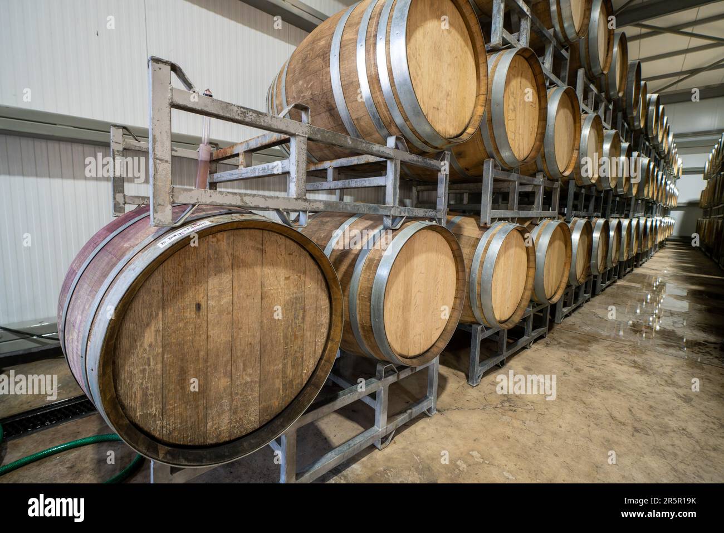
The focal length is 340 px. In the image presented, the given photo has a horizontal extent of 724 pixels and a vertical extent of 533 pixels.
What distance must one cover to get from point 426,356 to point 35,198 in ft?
11.2

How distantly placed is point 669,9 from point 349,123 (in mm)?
10005

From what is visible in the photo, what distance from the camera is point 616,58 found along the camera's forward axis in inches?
203

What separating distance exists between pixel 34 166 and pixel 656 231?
50.8 ft

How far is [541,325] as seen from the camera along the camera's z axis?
4359 mm

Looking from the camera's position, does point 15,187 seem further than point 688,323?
No

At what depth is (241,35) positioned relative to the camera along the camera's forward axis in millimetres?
3703

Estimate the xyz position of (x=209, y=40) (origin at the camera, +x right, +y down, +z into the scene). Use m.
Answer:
(-1.59, -2.35, 3.49)

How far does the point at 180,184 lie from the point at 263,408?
2.82 metres

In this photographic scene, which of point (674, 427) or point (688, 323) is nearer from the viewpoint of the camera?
point (674, 427)

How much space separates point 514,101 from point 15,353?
4.62 meters

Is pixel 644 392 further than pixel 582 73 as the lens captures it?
No

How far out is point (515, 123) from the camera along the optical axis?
2.80 meters

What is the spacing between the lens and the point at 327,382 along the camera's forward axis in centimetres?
281

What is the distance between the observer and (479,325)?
115 inches

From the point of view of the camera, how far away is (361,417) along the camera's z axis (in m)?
2.43

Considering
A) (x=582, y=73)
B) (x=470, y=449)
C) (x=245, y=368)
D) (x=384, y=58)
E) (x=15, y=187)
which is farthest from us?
(x=582, y=73)

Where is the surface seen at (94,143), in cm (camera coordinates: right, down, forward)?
(-236, -109, 295)

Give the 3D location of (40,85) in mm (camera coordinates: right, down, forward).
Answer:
(-2584, -1455, 2697)

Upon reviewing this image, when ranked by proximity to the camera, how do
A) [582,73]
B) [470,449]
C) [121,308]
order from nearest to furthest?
[121,308] < [470,449] < [582,73]

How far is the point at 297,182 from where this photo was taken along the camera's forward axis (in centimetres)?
141

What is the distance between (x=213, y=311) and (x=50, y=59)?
3.10m

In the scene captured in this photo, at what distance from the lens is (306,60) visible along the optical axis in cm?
205
